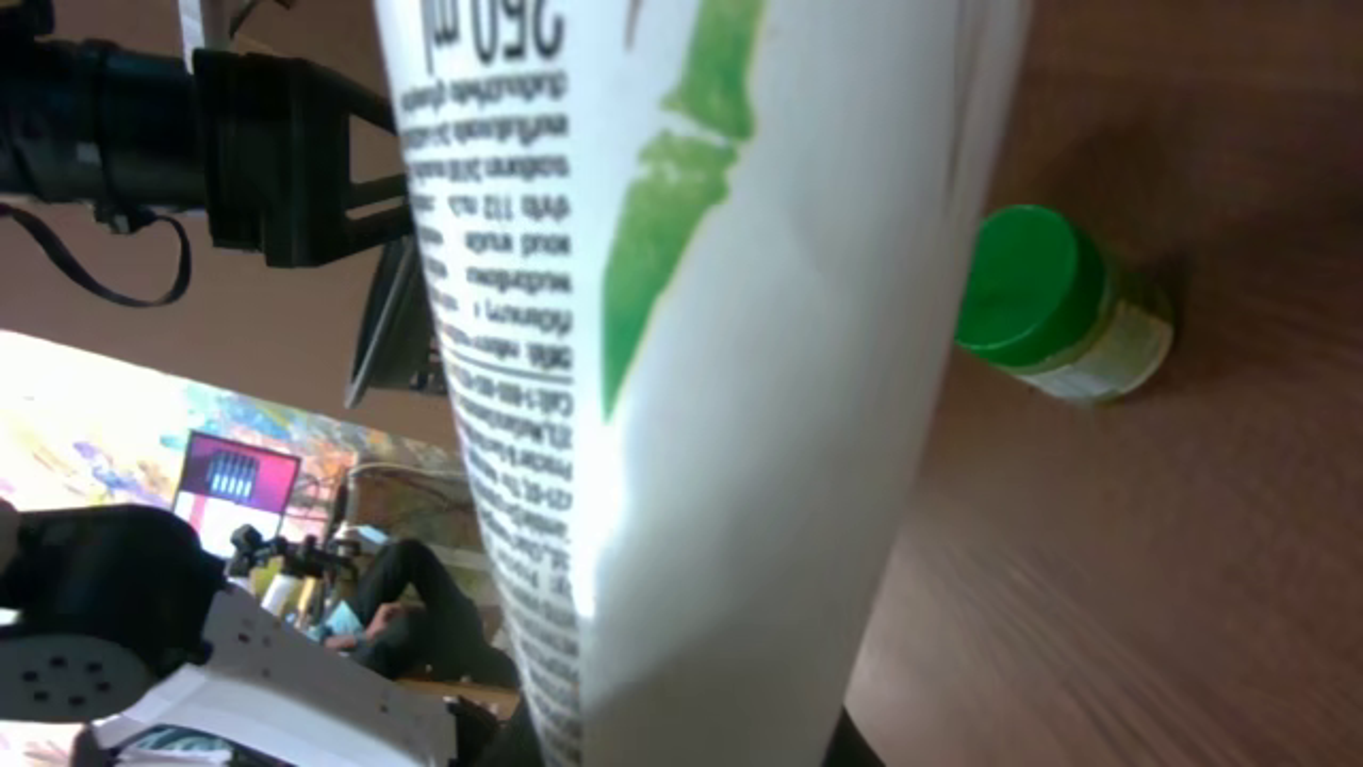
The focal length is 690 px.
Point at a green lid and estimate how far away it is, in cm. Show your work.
Pixel: (1038, 273)
Endpoints: (1017, 367), (1053, 211)
Span in the image = sqrt((1053 - 1017)^2 + (367 - 211)^2) = 160 px
Real span: about 6.5 cm
Distance from the camera = focal length * real span / span in the image = 690 * 6.5 / 160 = 28.0 cm
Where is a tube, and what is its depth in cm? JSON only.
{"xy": [703, 162], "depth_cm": 5.1}
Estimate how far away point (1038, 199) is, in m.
0.392
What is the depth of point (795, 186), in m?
0.052
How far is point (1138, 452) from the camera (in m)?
0.305
